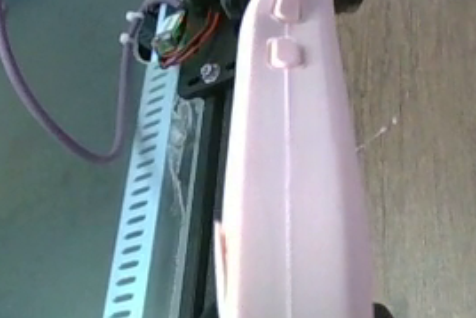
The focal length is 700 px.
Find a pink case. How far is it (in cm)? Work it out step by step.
Location: (293, 235)
Edge pixels: (223, 196), (362, 191)
Span in pixels = √((362 - 223)² + (196 - 191)²) = 139 px
Real span ≈ 1.4 cm
Depth = focal length · real span / span in pixels = 700 · 1.4 / 139 = 7.1 cm
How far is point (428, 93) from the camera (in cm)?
39.0
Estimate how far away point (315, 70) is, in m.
0.085
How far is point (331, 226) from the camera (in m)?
0.069
